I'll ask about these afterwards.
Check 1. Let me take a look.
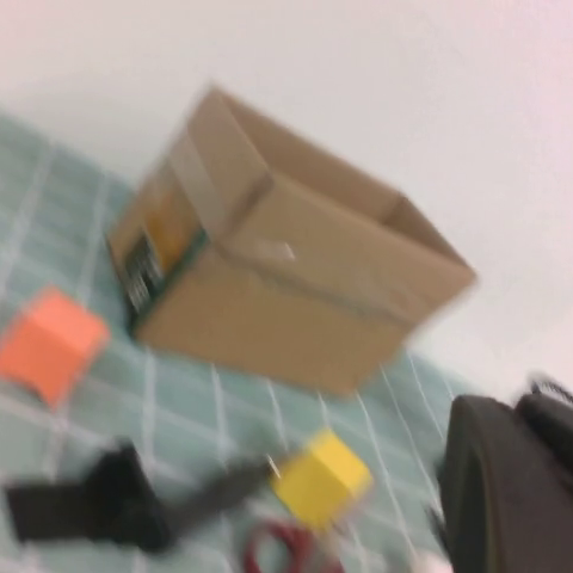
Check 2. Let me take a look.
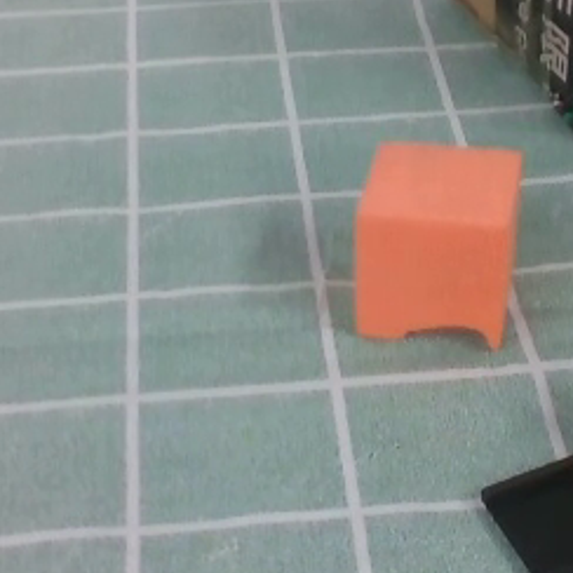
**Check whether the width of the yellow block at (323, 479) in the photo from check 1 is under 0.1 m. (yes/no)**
Yes

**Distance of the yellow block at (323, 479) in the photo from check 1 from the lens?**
About 0.393 m

